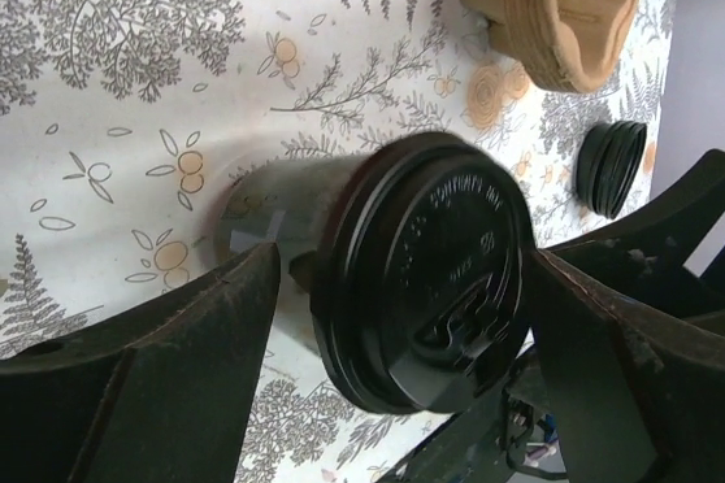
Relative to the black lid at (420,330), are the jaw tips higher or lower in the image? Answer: higher
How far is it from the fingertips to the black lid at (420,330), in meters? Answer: 0.022 m
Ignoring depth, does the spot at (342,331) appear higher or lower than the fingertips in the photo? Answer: lower
